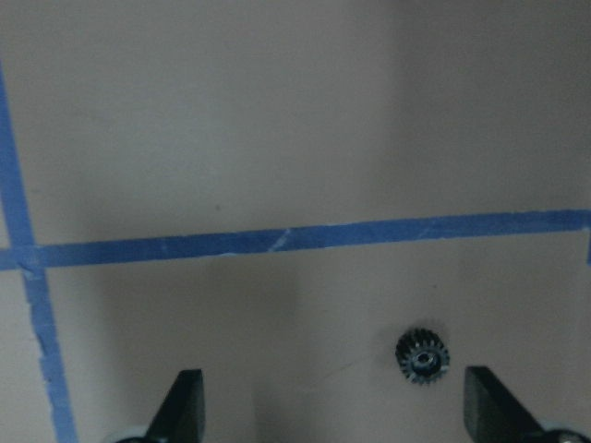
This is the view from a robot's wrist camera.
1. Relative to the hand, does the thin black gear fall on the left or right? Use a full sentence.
Aligning the TCP with the thin black gear requires a shift to the right.
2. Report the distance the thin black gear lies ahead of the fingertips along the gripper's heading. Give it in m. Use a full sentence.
Only counting the approach direction, the thin black gear is forward of the fingertip plane by 0.032 meters.
